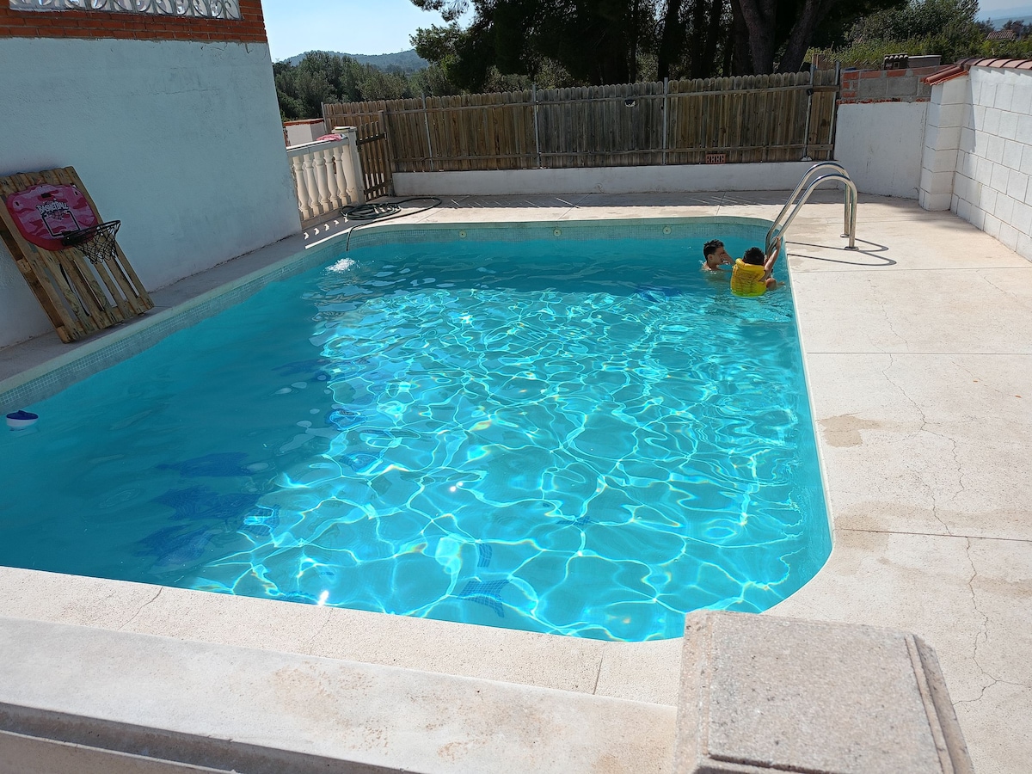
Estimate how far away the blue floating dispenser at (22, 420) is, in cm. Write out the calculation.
Endpoints: (6, 424), (38, 415)
Physical span: about 25.5 cm
Apparent span = sqrt((38 - 6)^2 + (424 - 415)^2) = 33 px
Focal length: about 730 px
Depth = focal length * physical span / apparent span = 730 * 25.5 / 33 = 564.1 cm
